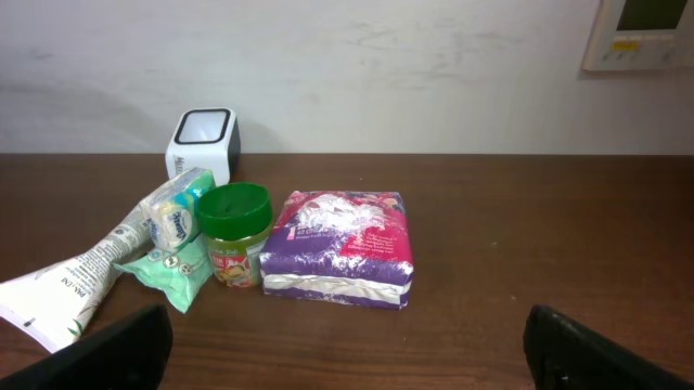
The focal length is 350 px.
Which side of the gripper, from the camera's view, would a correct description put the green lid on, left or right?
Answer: left
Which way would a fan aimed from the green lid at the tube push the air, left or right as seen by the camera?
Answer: left
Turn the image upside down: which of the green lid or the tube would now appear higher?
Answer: the tube
